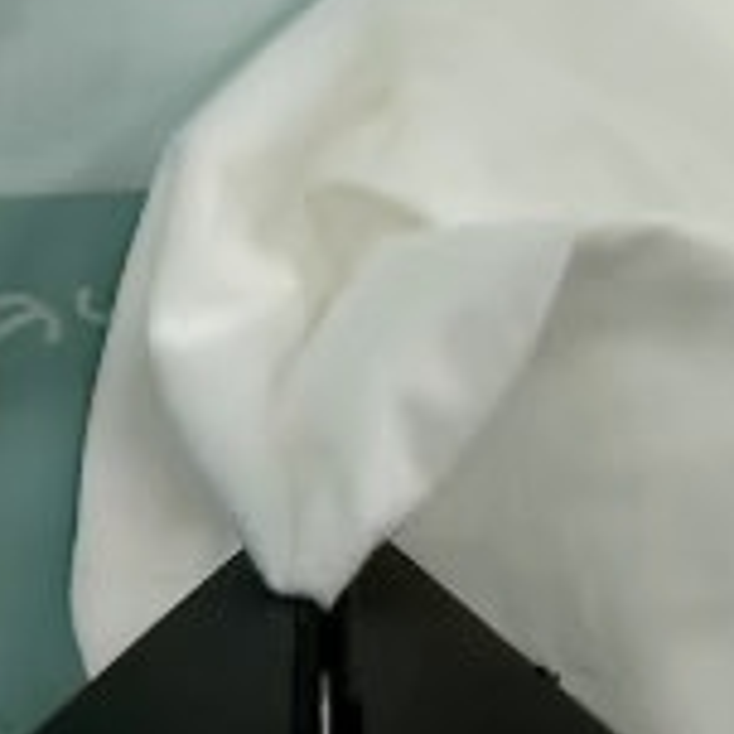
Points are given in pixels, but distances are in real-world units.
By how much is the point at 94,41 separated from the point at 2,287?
0.038 metres

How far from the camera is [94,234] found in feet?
0.572

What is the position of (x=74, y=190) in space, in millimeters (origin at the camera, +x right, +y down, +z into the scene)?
(-43, -26, 170)

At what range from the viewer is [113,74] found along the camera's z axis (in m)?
0.169

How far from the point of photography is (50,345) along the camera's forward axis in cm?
17.4

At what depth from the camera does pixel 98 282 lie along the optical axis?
17.8 centimetres

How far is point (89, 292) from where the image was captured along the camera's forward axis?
0.177 m

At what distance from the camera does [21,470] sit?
0.176 m

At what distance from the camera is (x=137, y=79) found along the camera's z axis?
0.565 feet

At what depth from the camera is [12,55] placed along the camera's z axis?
15.7 centimetres

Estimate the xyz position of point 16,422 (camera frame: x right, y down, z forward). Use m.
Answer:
(-0.053, 0.008, 0.174)

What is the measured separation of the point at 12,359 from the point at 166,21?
55 mm

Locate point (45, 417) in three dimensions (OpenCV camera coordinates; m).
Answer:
(-0.049, 0.008, 0.177)

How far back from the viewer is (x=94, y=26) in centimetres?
16.4
